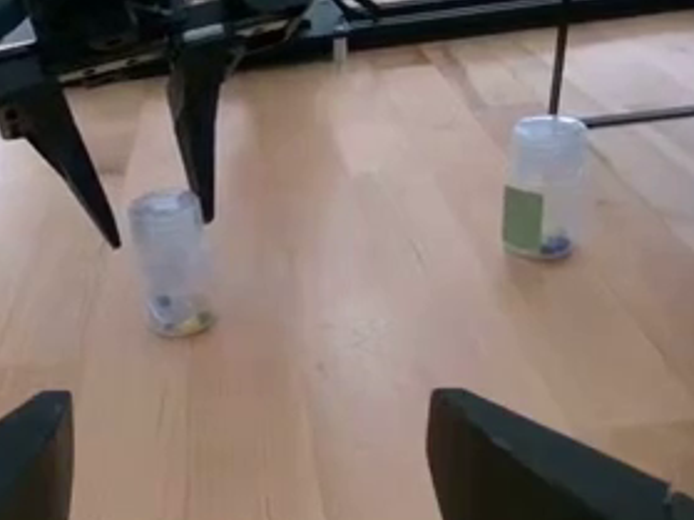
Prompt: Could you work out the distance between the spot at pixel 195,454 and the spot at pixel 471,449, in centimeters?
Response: They're about 21.8 cm apart.

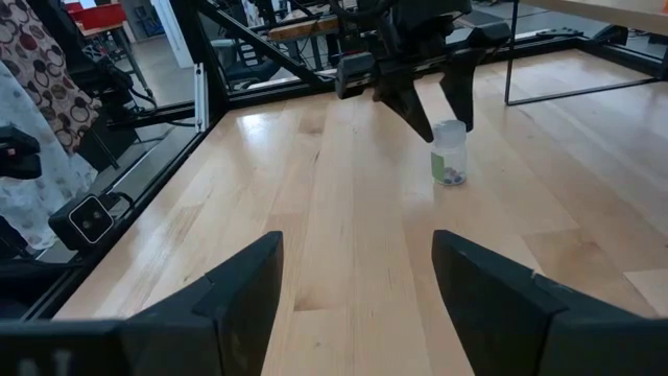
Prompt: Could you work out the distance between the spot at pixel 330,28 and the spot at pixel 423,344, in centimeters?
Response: They're about 185.6 cm apart.

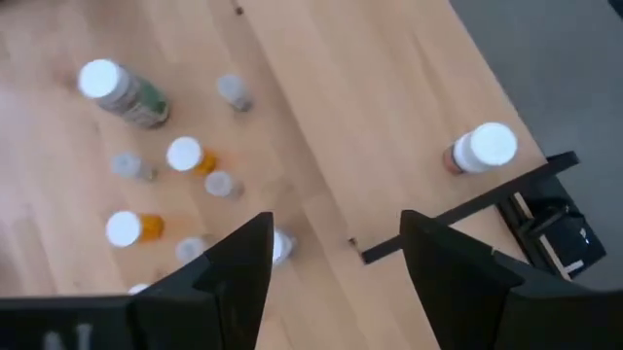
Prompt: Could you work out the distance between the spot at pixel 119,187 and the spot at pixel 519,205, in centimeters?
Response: They're about 55.5 cm apart.

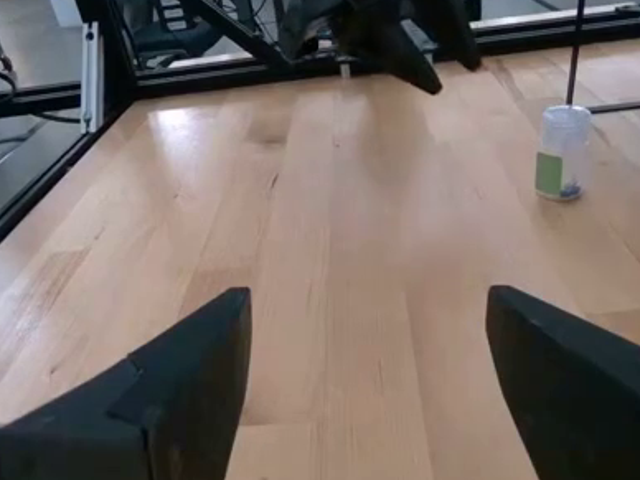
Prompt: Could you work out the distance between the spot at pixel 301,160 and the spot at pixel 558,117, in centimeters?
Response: They're about 23.0 cm apart.

